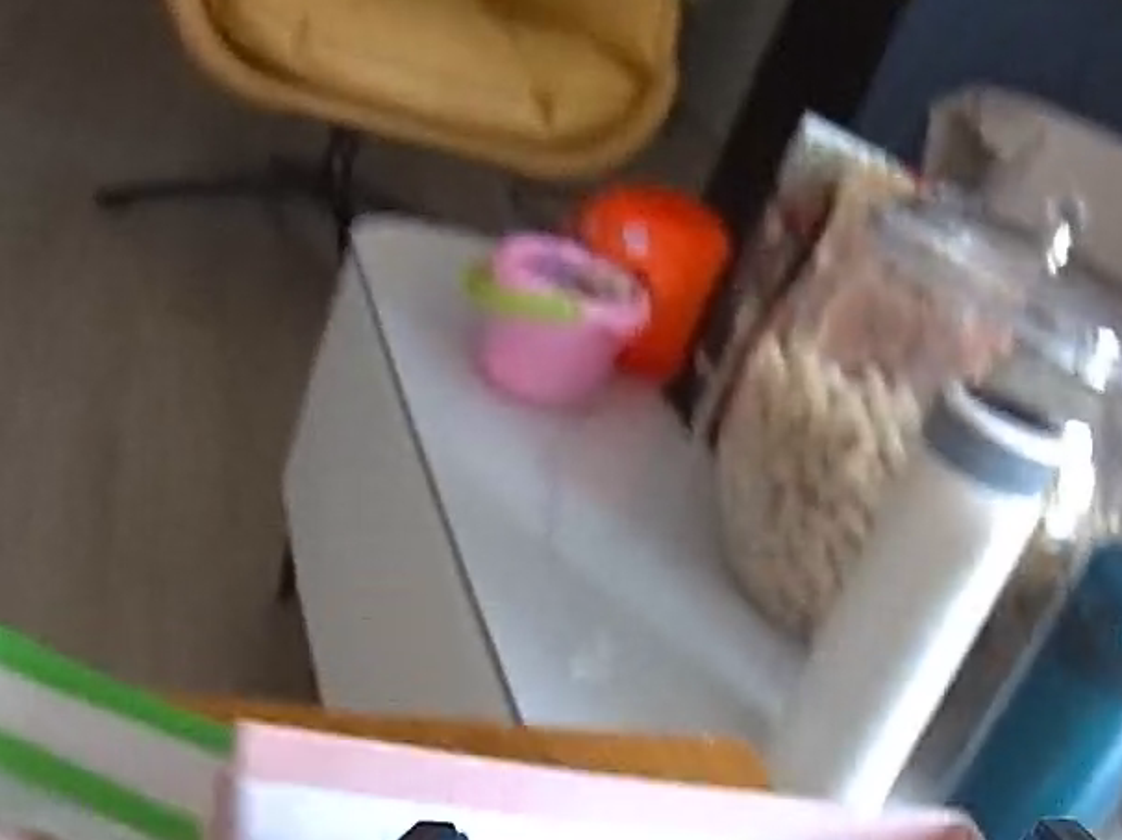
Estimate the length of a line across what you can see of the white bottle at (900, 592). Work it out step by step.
Real size ≈ 6.6 cm
Edge pixels: (852, 567), (980, 633)
Apparent size = √((980 − 852)² + (633 − 567)²) = 144 px
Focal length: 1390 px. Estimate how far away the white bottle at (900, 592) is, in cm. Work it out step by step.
Distance = focal length × real size / apparent size = 1390 × 6.6 / 144 = 63.7 cm
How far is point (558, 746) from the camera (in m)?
0.445
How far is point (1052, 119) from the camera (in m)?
2.094
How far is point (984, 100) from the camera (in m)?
2.164
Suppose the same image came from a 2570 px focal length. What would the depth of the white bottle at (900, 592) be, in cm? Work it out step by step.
Distance = focal length × real size / apparent size = 2570 × 6.6 / 144 = 117.8 cm
